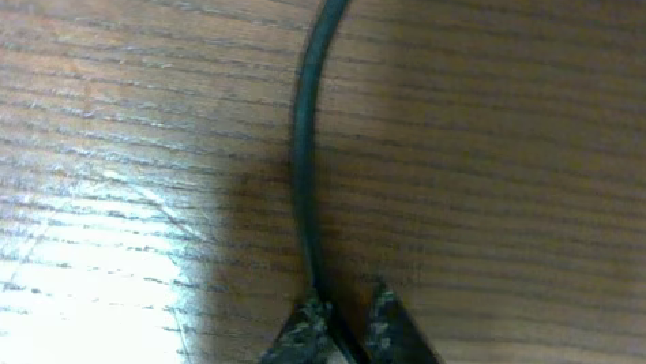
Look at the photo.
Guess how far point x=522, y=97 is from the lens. 0.098 m
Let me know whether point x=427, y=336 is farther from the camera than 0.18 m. no
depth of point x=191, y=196 0.093 m
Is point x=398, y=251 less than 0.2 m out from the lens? yes
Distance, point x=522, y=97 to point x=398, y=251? 0.044 m
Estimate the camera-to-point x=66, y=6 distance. 0.087 m
